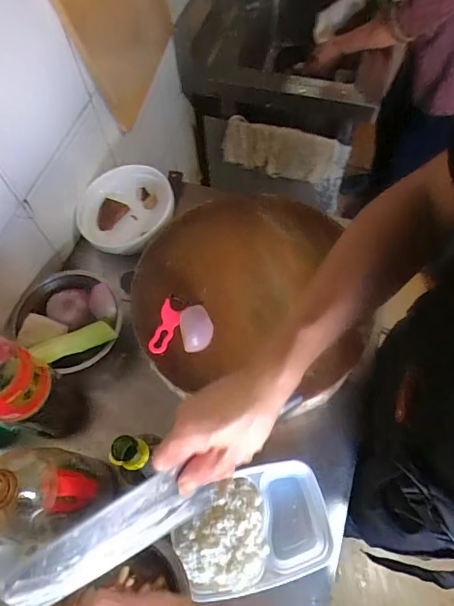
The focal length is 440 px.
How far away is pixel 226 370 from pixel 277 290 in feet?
0.502

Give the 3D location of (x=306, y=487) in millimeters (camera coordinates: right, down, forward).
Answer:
(117, 272, 646)

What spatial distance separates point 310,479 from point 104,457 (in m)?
0.331

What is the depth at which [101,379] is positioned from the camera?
2.496 ft

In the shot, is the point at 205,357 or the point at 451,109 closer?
the point at 205,357

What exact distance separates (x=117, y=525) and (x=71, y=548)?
40 millimetres

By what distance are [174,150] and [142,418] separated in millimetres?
910

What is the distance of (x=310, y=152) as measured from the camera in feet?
4.004

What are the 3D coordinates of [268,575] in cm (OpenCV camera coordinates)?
(5.5, 36.6, 58.9)

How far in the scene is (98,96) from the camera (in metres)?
0.822

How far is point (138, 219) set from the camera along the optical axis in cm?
89.2

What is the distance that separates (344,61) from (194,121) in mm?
436

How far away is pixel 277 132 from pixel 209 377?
32.04 inches

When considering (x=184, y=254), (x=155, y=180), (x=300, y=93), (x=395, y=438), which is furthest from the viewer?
(x=300, y=93)

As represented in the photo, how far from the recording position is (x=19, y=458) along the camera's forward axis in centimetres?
49.0

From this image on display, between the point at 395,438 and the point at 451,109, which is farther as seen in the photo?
the point at 451,109

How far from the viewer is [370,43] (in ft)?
3.681

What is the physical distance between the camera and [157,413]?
763mm

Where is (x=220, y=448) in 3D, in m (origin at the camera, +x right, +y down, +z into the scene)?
(-0.005, 0.122, 0.370)

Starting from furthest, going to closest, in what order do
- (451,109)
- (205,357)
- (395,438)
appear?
(451,109), (205,357), (395,438)

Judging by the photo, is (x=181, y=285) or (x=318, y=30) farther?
(x=318, y=30)

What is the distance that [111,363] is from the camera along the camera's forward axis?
30.10 inches

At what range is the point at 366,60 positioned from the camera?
1101 mm
